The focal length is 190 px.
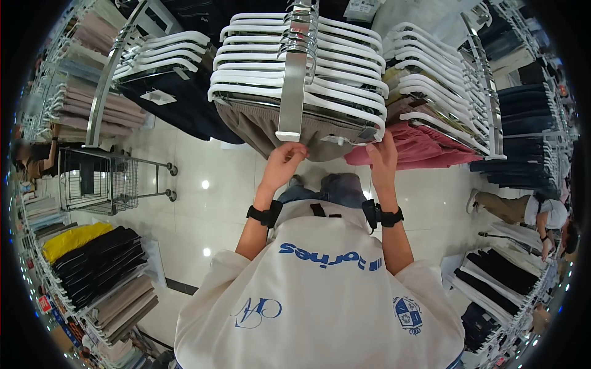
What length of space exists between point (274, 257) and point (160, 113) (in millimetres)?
652

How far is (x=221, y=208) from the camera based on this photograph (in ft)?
5.042

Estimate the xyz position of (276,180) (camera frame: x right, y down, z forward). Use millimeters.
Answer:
(-44, -6, 414)

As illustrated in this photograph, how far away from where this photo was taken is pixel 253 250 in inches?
15.42

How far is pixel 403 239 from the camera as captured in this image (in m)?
0.371

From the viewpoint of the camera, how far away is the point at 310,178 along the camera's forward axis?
4.574 feet

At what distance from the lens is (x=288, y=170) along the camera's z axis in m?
0.415

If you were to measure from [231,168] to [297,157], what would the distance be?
1.133 meters

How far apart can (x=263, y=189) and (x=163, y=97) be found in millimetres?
422

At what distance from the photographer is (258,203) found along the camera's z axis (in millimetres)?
414

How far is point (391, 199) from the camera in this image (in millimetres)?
370

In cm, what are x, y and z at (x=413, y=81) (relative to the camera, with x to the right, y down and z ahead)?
(25.6, -22.5, 31.5)

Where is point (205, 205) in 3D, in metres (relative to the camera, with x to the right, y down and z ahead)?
(-0.807, 0.189, 1.529)

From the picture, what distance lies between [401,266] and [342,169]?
1.158 metres

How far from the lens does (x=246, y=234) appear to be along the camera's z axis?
0.403m

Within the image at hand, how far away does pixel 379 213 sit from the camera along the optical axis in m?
0.403
